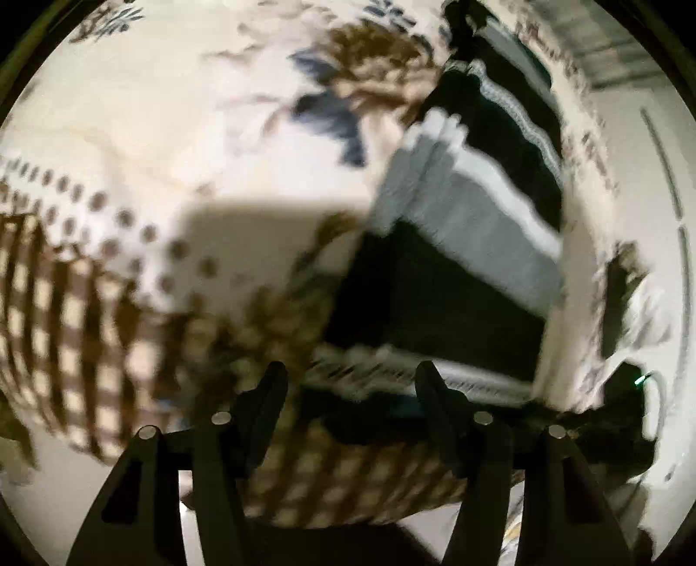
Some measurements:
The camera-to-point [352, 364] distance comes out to 14 cm.
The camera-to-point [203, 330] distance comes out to 11 cm.
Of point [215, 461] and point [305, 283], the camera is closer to point [215, 461].
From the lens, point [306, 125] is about 13 cm away.
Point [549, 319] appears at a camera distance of 25 cm.
